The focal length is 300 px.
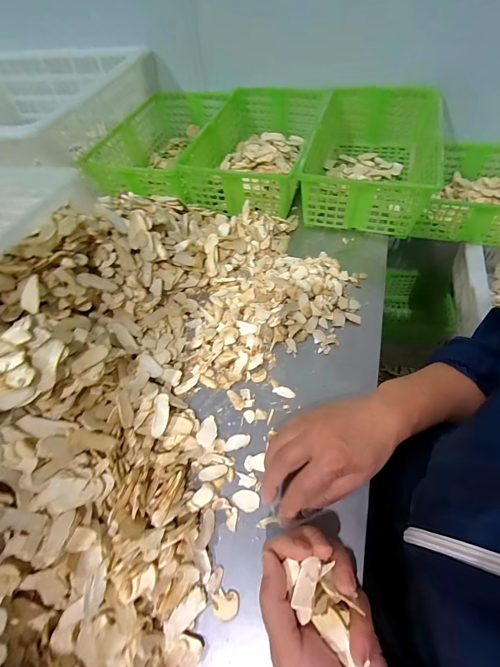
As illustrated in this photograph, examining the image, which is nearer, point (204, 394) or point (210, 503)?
point (210, 503)

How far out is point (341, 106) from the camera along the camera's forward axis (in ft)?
2.21

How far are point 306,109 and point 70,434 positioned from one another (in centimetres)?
79.8

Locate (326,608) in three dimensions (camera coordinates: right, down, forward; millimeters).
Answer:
(58, 208, 229)

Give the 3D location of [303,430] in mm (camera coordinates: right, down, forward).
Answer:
(54, 98, 305)

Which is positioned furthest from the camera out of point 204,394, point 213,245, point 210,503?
point 213,245

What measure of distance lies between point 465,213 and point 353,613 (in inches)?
25.70

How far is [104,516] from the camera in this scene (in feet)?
1.04

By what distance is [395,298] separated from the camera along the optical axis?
3.423 ft

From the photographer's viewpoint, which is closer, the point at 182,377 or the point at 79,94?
the point at 182,377

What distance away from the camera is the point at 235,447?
35.9 cm

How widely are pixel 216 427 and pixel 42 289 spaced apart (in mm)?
258

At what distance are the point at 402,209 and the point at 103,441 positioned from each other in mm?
539

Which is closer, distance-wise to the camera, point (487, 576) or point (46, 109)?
point (487, 576)

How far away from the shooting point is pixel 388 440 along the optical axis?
28.8cm

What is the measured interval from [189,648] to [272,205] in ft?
1.97

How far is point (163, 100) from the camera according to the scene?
0.78 meters

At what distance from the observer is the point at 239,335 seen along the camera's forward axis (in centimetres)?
43.8

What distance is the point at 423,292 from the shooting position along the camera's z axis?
0.96m

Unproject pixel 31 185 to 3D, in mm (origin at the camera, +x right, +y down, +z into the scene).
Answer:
(-300, -203, 416)

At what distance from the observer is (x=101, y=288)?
39.2 centimetres

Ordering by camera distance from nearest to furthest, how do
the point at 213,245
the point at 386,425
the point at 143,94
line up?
the point at 386,425
the point at 213,245
the point at 143,94

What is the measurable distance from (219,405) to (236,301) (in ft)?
0.54
